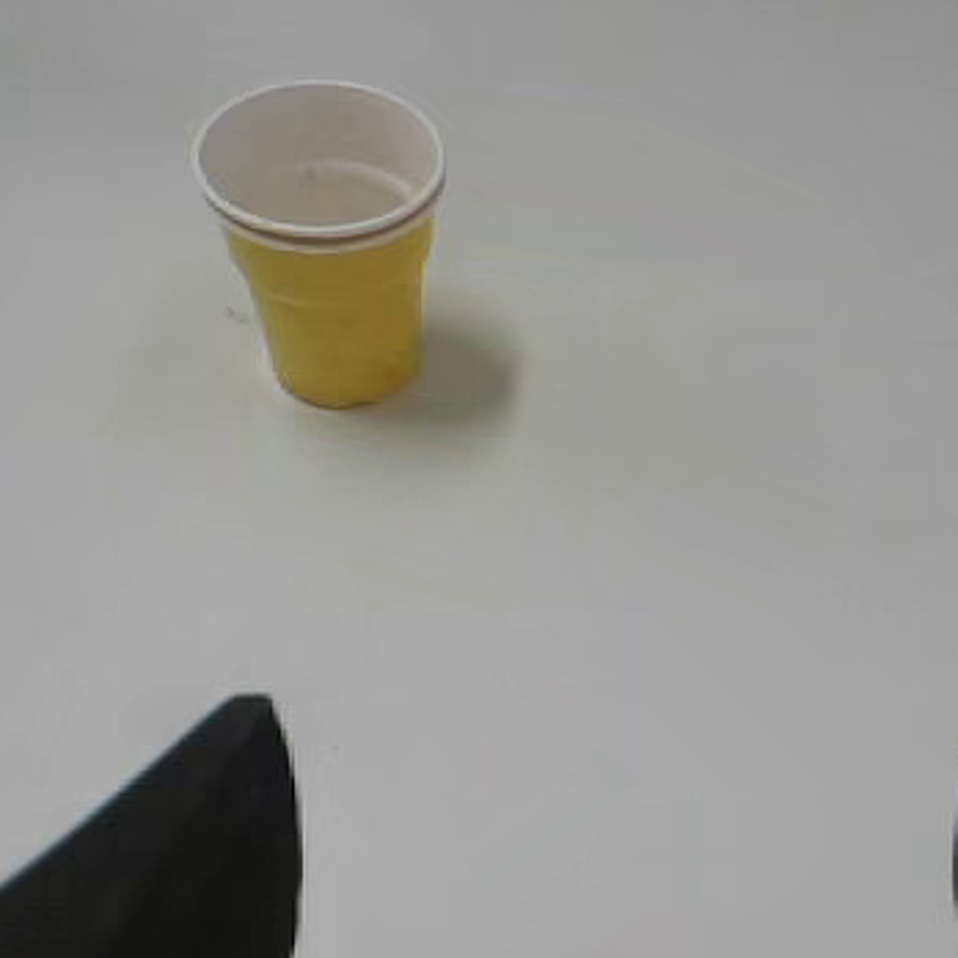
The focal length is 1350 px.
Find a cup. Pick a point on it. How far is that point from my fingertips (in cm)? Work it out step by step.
Where the fingertips would meet: at (639, 803), depth ≈ 12.1 cm
Cup: at (320, 177), depth ≈ 41.7 cm
Ahead = object depth − fingertip depth = 41.7 − 12.1 = 29.6 cm
Right of the fingertips ≈ -10.1 cm
Down from the fingertips ≈ -13.1 cm
Straight-line distance = √(ahead² + right² + down²) = √(29.6² + (-10.1)² + (-13.1)²) = 33.9 cm
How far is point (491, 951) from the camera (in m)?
0.33
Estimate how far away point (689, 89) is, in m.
0.53
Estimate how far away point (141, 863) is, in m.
0.09
